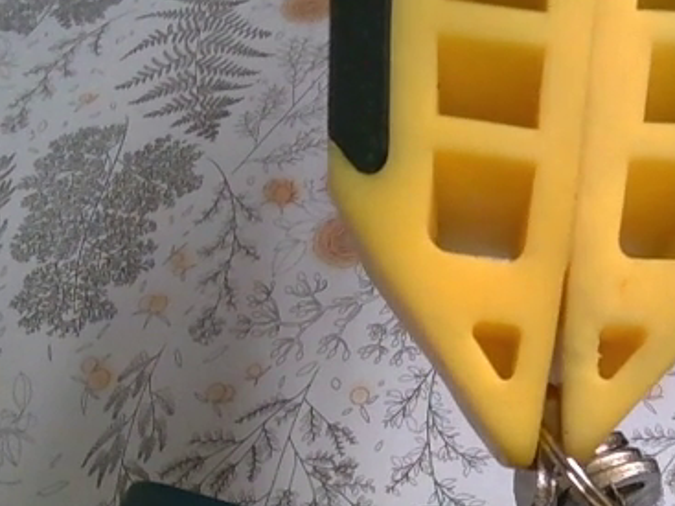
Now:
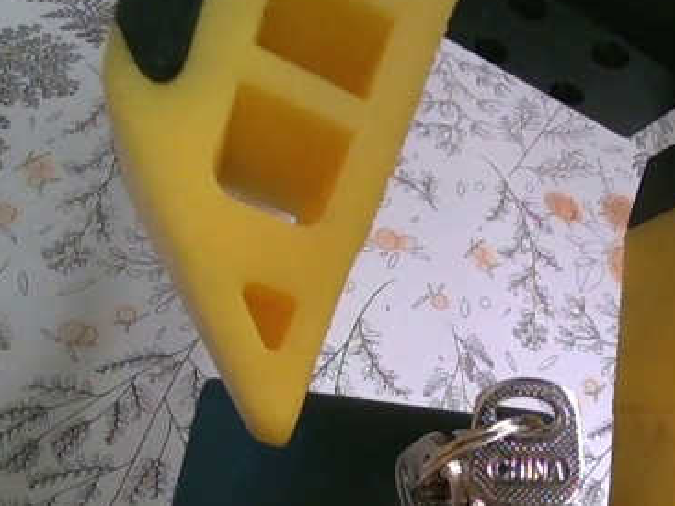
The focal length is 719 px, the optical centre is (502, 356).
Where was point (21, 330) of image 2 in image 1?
[180, 397]
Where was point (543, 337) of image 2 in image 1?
hidden
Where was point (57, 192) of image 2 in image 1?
[195, 276]
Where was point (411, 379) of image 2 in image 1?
hidden
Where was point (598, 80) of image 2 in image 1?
moved
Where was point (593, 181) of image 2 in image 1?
hidden
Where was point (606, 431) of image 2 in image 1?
out of view
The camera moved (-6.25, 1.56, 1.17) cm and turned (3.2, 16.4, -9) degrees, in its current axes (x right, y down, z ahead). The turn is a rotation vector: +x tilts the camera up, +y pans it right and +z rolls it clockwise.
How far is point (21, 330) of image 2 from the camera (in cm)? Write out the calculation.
Same point in image 1: (180, 397)
Lens distortion: too large to triangulate
Depth ≈ 27.1 cm
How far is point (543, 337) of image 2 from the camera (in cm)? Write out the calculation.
Same point in image 1: hidden, so can't triangulate
Depth ≈ 34.6 cm
